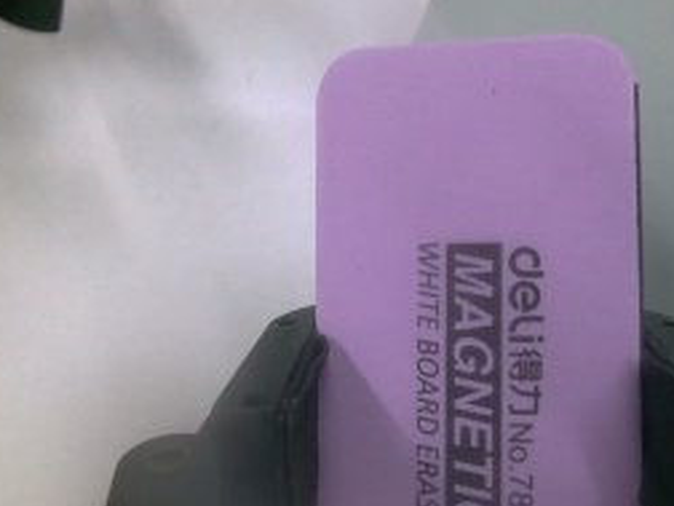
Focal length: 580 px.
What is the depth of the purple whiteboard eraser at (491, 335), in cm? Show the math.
Physical size ~ 4.3 cm
Edges: (327, 335), (637, 335)
Size in the image = 637 - 327 = 310 px
Distance = focal length * physical size / size in the image = 580 * 4.3 / 310 = 8.0 cm
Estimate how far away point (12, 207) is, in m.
0.222
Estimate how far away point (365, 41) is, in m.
0.277
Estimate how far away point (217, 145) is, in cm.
24.1
